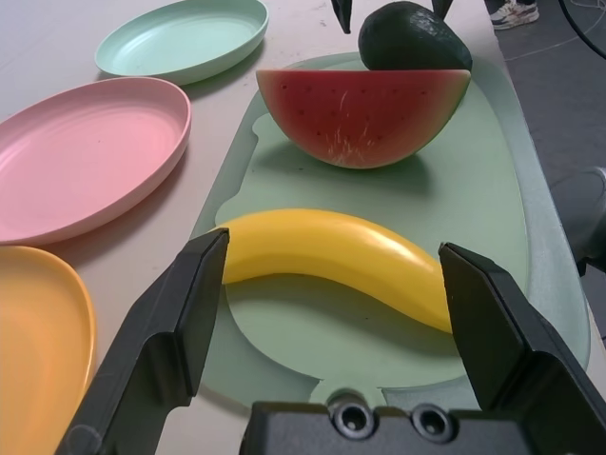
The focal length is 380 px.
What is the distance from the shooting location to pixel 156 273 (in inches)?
9.79

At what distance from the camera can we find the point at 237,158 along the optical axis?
316 mm

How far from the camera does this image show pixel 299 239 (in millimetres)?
204

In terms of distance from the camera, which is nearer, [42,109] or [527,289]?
[527,289]

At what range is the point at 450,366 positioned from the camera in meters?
0.18

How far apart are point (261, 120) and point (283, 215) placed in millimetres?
162

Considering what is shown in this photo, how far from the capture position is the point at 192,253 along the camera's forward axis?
10.2cm

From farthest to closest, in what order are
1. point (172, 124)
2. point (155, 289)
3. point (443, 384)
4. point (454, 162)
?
point (172, 124)
point (454, 162)
point (443, 384)
point (155, 289)

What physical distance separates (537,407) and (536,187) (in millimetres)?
200

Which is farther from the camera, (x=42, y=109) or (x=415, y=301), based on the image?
(x=42, y=109)

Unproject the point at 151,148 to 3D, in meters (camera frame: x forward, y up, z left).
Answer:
(0.335, 0.070, 0.135)

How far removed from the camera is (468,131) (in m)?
0.29

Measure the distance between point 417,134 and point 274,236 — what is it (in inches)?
4.43

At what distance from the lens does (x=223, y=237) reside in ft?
0.39

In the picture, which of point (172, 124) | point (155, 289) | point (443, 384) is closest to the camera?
point (155, 289)

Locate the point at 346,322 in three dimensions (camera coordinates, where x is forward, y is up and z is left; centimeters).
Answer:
(20.0, -5.0, -2.3)

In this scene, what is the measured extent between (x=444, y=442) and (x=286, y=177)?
243 millimetres

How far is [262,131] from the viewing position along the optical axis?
1.091ft

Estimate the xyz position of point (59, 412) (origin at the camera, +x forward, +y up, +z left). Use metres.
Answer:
(0.191, -0.095, 0.125)

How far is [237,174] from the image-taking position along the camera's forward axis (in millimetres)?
302

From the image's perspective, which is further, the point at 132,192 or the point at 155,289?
the point at 132,192

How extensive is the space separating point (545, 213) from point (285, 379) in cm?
18.1

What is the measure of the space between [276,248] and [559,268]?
0.15m
